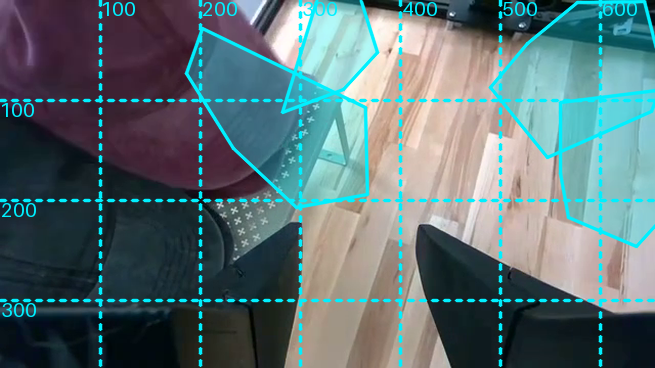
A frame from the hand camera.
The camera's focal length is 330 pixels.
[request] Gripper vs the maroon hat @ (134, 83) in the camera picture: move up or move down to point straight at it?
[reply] up
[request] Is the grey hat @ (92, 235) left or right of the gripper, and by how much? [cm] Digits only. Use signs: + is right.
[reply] -16.1
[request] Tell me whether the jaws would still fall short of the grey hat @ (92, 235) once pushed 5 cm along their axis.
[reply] Yes.
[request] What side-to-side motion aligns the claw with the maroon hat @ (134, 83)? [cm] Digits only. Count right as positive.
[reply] -11.8
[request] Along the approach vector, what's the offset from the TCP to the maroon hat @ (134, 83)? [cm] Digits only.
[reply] 9.3
